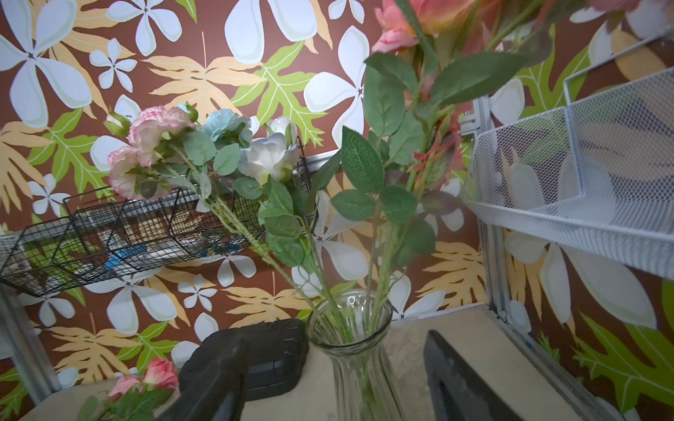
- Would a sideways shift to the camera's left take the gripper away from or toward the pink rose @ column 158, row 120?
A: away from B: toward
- B
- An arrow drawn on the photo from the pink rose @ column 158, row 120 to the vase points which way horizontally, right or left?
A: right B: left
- A
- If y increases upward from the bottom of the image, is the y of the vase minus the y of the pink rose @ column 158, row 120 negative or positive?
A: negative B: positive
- A
